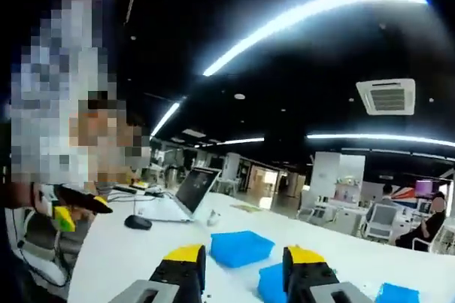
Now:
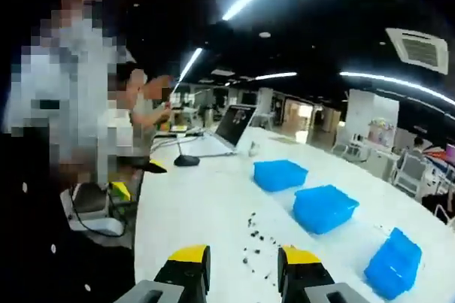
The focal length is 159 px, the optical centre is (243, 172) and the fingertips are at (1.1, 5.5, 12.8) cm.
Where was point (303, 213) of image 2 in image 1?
[270, 293]
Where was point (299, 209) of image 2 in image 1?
[265, 289]
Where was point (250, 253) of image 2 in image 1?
out of view
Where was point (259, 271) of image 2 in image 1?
out of view
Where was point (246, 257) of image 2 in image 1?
out of view
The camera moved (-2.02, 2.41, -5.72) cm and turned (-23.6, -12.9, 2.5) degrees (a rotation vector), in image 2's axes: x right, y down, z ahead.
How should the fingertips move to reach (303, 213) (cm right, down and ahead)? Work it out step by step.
Match in image 1: (270, 293)
Lens distortion: too large to triangulate
Depth ≈ 34.6 cm
Right of the camera ≈ 14.0 cm
Down from the camera ≈ 9.7 cm
Offset = (right, down, depth) − fingertips = (14.0, 9.7, 34.6) − (1.1, 5.5, 12.8) = (12.9, 4.2, 21.8) cm
If I closed now, would that point be between the fingertips? no
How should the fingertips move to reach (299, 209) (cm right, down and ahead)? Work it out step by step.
Match in image 1: (265, 289)
Lens distortion: too large to triangulate
Depth ≈ 35.9 cm
Right of the camera ≈ 13.4 cm
Down from the camera ≈ 8.8 cm
Offset = (right, down, depth) − fingertips = (13.4, 8.8, 35.9) − (1.1, 5.5, 12.8) = (12.3, 3.3, 23.1) cm
If I closed now, would that point be between the fingertips? no
